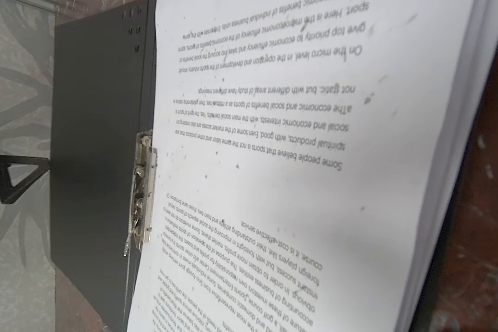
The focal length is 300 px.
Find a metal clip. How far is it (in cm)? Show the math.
Location: (145, 152)
Edges: (136, 247), (149, 131)
Span in the image = √((149 − 136)² + (247 − 131)²) = 117 px
Actual span ≈ 9.5 cm
Distance from the camera = focal length × actual span ÷ span in the image = 300 × 9.5 ÷ 117 = 24.4 cm
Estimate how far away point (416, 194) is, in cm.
9.3
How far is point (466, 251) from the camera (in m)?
0.087
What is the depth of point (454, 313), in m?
0.089
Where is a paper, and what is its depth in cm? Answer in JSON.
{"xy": [311, 39], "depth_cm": 12.3}
